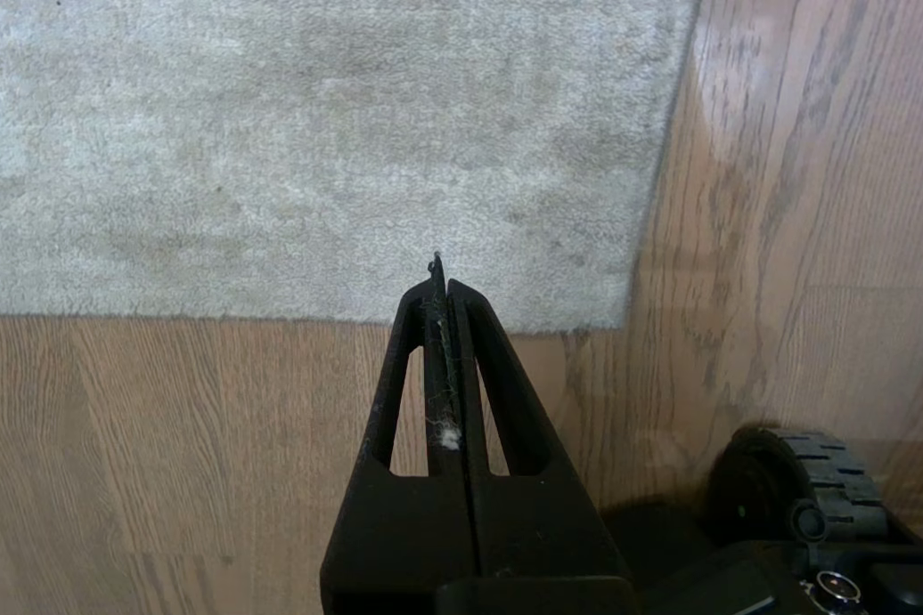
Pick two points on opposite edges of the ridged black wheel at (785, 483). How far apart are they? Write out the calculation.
Actual size ≈ 13.6 cm
Edge pixels: (708, 485), (872, 482)
Size in pixels = √((872 − 708)² + (485 − 482)²) = 164 px
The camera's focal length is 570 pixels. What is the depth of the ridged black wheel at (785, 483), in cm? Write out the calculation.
Distance from the camera = focal length × actual size ÷ size in pixels = 570 × 13.6 ÷ 164 = 47.3 cm
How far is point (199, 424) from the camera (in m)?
0.553
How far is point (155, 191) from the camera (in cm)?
45.0
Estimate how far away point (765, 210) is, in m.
0.453
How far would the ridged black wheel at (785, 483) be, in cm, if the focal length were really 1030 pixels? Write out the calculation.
Distance from the camera = focal length × actual size ÷ size in pixels = 1030 × 13.6 ÷ 164 = 85.4 cm
